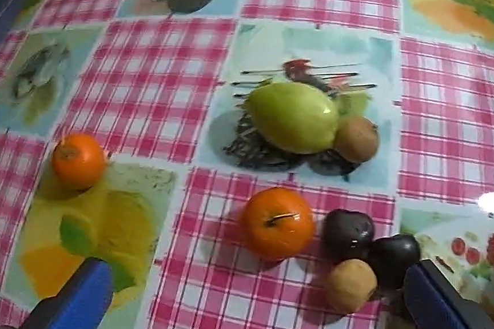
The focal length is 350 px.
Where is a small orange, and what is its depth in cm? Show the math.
Location: (276, 220)
Opposite edges: (242, 232), (312, 214)
Apparent size = √((312 − 242)² + (232 − 214)²) = 72 px
Real size ≈ 3.5 cm
Distance = focal length × real size / apparent size = 350 × 3.5 / 72 = 17.0 cm
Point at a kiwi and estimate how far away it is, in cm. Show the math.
Location: (355, 137)
Opposite edges: (350, 162), (364, 117)
Apparent size = √((364 − 350)² + (162 − 117)²) = 47 px
Real size ≈ 2.6 cm
Distance = focal length × real size / apparent size = 350 × 2.6 / 47 = 19.4 cm
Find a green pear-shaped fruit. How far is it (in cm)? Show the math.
Location: (295, 117)
Opposite edges: (243, 106), (336, 127)
Apparent size = √((336 − 243)² + (127 − 106)²) = 95 px
Real size ≈ 5.4 cm
Distance = focal length × real size / apparent size = 350 × 5.4 / 95 = 19.9 cm
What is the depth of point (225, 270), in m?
0.185
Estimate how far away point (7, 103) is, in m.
0.271
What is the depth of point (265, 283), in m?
0.179
